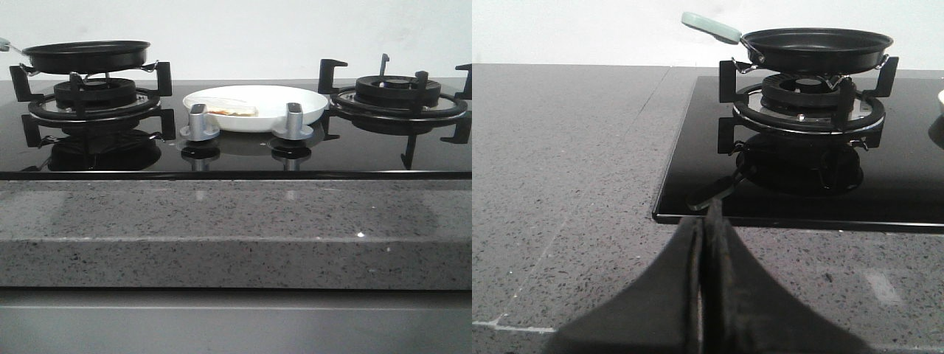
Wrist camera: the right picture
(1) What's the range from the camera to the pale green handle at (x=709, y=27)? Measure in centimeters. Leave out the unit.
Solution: 36.6
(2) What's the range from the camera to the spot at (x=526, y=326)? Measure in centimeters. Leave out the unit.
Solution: 17.4
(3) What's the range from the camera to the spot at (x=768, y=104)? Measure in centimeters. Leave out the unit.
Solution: 42.9
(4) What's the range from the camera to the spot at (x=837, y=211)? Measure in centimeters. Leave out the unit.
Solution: 25.6
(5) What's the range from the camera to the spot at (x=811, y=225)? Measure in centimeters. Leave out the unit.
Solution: 24.5
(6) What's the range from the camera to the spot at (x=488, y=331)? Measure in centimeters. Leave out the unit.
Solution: 17.2
